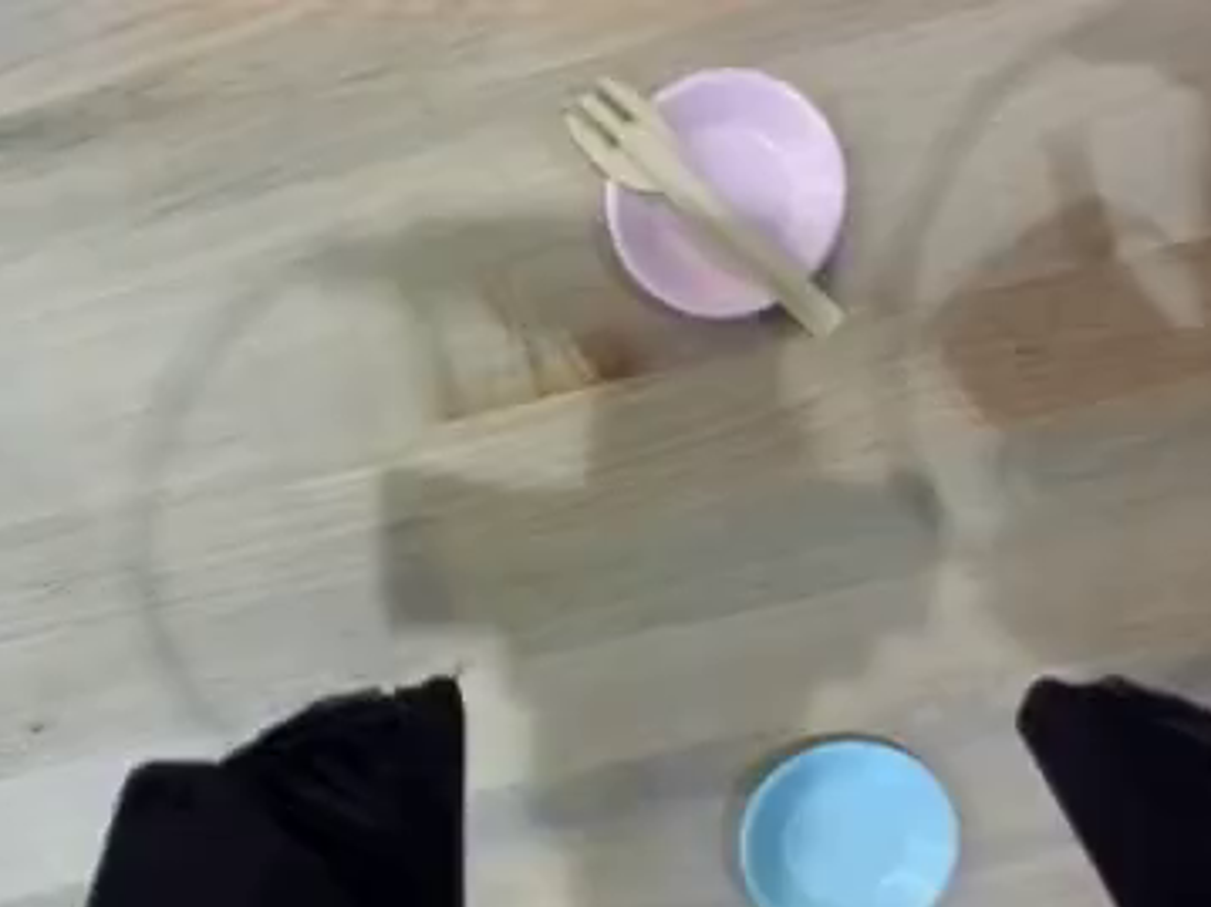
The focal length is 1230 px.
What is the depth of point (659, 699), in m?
0.45
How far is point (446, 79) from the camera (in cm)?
41.6
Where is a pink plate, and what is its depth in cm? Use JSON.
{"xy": [757, 136], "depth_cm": 41.0}
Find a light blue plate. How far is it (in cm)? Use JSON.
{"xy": [848, 831], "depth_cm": 45.6}
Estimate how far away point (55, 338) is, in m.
0.44
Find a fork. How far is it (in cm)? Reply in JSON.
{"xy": [622, 133], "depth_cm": 40.4}
